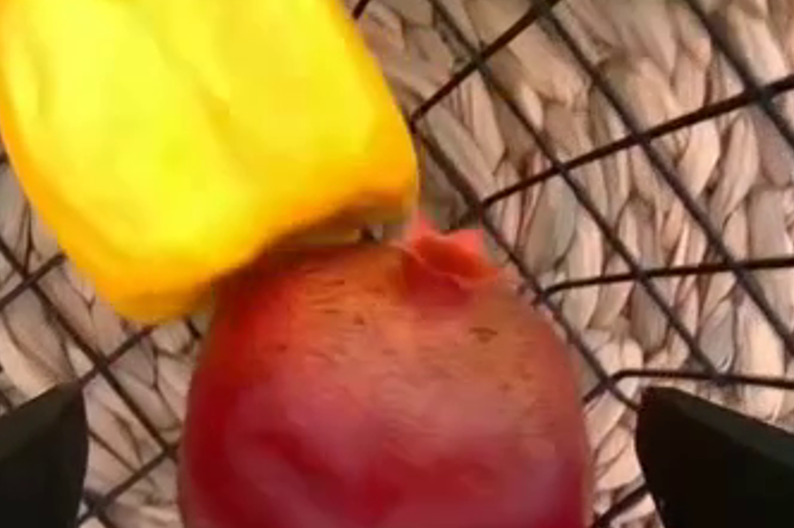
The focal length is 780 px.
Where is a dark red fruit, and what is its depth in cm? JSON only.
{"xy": [376, 443], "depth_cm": 11.1}
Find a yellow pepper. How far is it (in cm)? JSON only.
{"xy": [187, 75], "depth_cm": 11.7}
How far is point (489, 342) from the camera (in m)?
0.116
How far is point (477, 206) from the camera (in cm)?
20.6
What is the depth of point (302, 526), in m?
0.113
